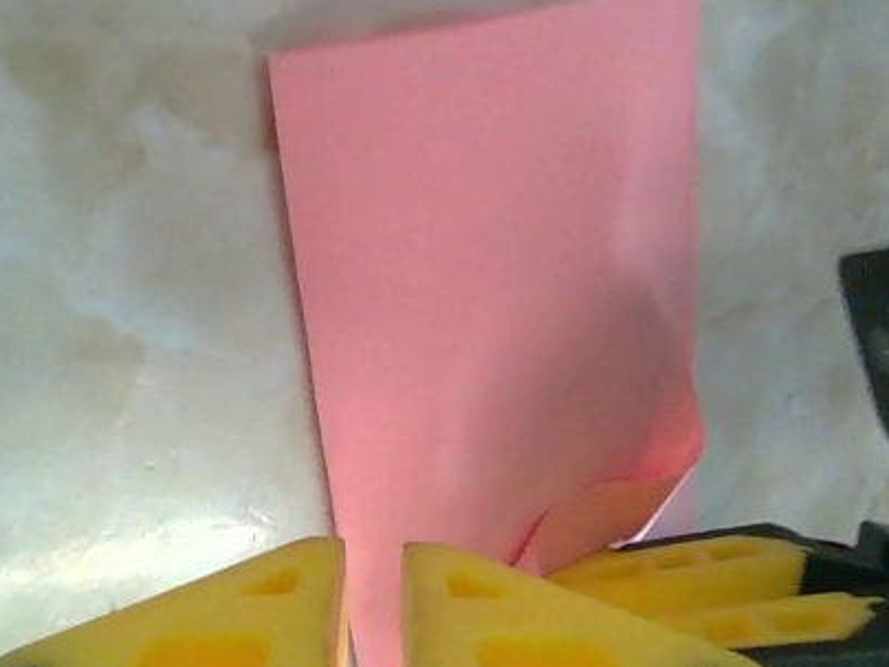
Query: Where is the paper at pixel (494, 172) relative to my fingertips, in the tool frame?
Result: Right 2.0 cm, then up 2.1 cm, then forward 7.1 cm
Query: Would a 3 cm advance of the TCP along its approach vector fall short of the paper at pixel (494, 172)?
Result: Yes
